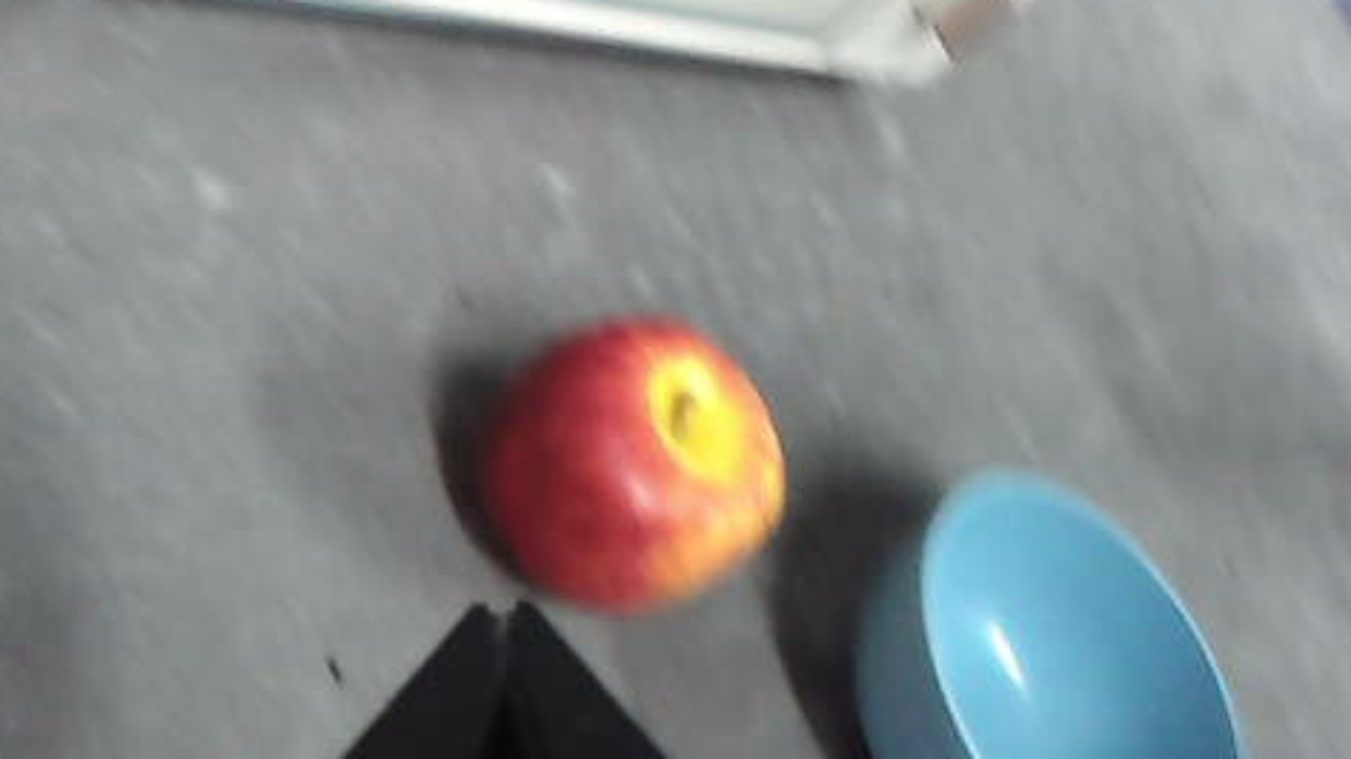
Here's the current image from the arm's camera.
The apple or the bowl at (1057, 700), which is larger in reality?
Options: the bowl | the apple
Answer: the bowl
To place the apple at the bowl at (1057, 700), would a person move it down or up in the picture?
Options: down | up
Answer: down
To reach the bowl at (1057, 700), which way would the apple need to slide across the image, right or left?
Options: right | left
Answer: right
